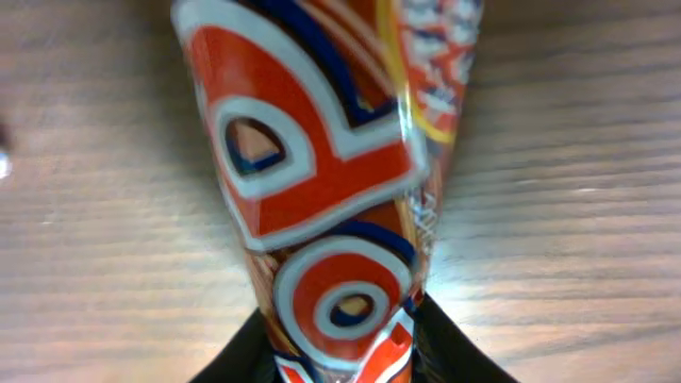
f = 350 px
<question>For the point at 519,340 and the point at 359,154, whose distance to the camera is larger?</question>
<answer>point at 519,340</answer>
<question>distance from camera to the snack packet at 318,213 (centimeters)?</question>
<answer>5.6</answer>
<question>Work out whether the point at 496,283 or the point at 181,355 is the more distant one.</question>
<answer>point at 181,355</answer>
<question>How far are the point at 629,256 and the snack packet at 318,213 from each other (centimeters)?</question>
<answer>8.4</answer>
